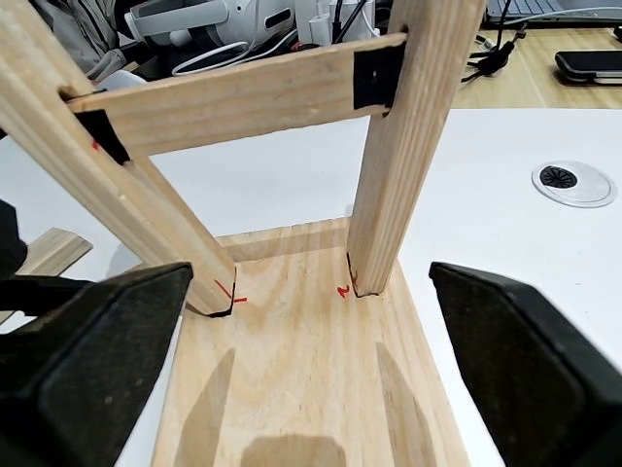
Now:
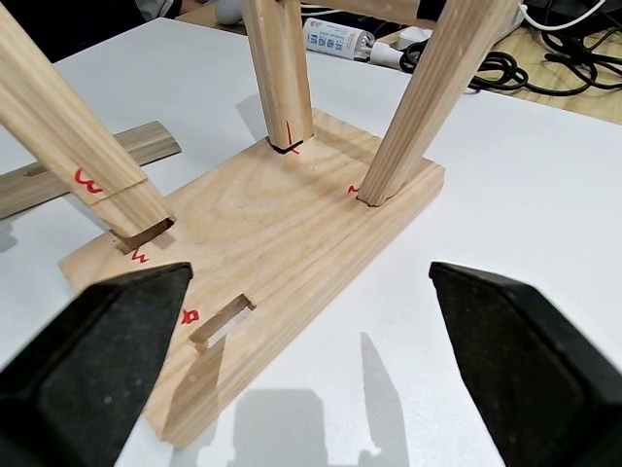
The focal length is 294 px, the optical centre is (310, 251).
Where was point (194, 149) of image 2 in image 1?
[108, 243]
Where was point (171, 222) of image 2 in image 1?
hidden
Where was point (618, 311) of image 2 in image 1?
[548, 269]
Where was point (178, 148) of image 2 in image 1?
[89, 245]
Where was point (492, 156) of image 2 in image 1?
hidden
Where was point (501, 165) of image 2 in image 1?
hidden
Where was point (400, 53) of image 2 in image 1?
hidden
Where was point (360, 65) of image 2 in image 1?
hidden
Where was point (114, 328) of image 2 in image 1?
on the gripper
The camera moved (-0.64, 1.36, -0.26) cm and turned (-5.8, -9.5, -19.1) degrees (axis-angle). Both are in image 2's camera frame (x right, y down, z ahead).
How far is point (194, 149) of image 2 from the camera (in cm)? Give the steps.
In image 1: (108, 243)
Lens distortion: small
Without the rotation = (108, 243) rotated by (5.8, 9.5, 19.1) degrees = (186, 162)
Disparity in y = 162 - 149 = 13 px
Pixels from centre = 162 - 251 = -89 px
Depth = (focal length * move down - pixels from centre * move ahead) / disparity = (294 * 1.36 - (-89) * (-0.26)) / 13 = (399.84 - 23.14) / 13 = 376.7 / 13 = 29.0 cm
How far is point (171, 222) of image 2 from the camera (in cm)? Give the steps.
In image 1: hidden, so can't triangulate
Depth ≈ 19.7 cm
